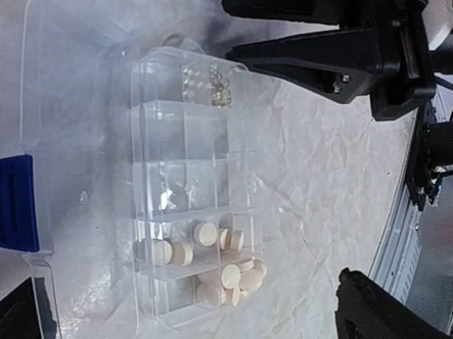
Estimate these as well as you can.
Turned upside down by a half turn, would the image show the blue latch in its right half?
yes
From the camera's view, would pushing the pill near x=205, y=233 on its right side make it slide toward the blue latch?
yes
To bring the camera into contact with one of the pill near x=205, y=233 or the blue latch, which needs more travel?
the pill
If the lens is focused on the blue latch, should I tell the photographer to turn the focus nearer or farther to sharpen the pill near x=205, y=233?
farther
